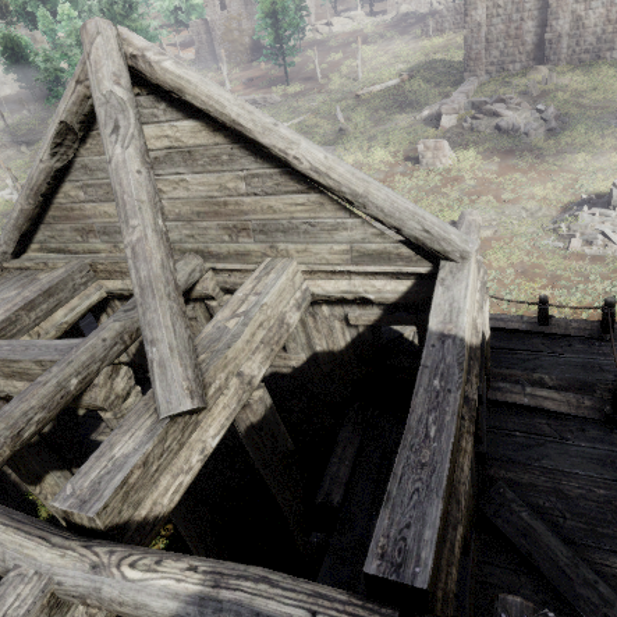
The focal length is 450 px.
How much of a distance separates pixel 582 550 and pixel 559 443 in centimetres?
163

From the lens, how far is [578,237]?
45.9 feet

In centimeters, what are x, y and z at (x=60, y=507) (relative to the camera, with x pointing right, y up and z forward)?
(-192, -155, 364)

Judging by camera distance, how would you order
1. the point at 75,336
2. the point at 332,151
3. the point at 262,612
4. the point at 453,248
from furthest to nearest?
the point at 332,151, the point at 75,336, the point at 453,248, the point at 262,612

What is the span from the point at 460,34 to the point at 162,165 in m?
51.7

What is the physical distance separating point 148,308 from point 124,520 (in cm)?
182

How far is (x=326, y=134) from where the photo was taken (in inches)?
1179

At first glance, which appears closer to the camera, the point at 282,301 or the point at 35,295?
the point at 282,301

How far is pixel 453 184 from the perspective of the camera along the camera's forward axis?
60.9ft

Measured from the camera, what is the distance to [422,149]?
64.9ft

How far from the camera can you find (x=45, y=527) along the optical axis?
3531 millimetres

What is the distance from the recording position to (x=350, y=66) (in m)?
48.3

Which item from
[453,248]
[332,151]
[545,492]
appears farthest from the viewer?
[332,151]

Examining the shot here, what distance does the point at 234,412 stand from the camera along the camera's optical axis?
196 inches

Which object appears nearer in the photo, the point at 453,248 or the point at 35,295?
the point at 453,248

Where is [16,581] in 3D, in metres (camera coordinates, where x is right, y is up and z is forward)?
(-1.97, -1.85, 3.19)

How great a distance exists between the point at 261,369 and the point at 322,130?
28223 millimetres

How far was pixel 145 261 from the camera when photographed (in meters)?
4.44

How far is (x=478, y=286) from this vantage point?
573 cm

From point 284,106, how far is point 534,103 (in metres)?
25.8

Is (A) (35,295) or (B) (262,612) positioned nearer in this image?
(B) (262,612)

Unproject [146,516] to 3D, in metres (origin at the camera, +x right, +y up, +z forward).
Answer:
(-1.36, -1.77, 3.94)

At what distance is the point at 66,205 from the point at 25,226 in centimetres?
96
